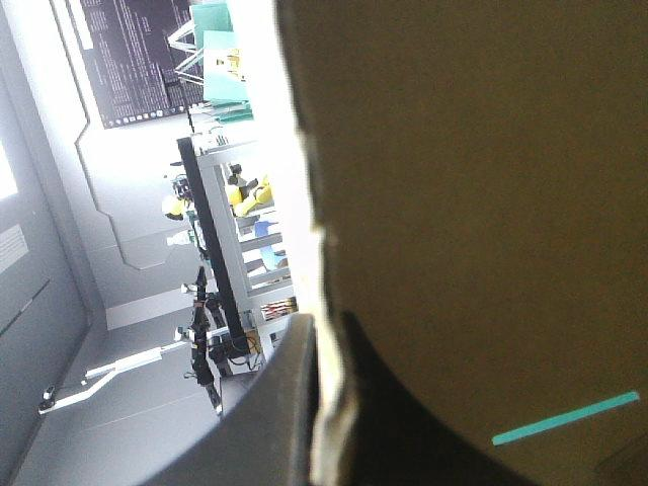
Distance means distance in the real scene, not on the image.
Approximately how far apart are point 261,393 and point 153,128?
477.1 centimetres

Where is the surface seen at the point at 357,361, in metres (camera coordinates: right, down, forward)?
(0.007, 0.026, 0.091)

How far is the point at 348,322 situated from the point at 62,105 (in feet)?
16.007

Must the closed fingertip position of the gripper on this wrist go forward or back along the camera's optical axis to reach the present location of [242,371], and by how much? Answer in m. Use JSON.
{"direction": "forward", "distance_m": 1.792}

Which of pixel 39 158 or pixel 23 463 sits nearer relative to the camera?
pixel 23 463

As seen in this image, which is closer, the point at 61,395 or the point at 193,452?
the point at 193,452

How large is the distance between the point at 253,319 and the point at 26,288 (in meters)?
2.775

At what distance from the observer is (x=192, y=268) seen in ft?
16.129

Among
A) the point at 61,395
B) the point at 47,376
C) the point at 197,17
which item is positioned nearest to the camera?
the point at 61,395

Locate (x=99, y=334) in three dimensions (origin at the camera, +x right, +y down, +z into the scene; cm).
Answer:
(-208.3, 110.6, 476.5)

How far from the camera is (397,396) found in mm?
80

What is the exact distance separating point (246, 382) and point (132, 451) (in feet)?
7.147

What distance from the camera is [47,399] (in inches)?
80.37

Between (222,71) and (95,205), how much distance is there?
8.033 ft

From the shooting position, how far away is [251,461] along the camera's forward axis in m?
0.063

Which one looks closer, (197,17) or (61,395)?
(61,395)

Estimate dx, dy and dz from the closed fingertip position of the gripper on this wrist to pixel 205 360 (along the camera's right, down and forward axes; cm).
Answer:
(-42.7, 49.7, 173.1)

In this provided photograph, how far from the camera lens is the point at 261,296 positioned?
1826 mm

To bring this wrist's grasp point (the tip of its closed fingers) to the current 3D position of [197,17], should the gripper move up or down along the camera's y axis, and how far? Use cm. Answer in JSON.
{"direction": "up", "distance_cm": 116.0}

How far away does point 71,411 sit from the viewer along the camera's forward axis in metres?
3.718

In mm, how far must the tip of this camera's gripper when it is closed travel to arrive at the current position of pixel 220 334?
1871

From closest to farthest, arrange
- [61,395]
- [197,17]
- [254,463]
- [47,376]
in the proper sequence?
[254,463] < [61,395] < [197,17] < [47,376]

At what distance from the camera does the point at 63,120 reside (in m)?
4.367

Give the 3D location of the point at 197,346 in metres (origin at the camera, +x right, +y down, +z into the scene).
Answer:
(-0.446, 0.471, 1.831)

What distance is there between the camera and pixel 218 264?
173.7 cm

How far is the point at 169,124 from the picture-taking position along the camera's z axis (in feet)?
14.950

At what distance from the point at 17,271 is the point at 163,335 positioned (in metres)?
1.364
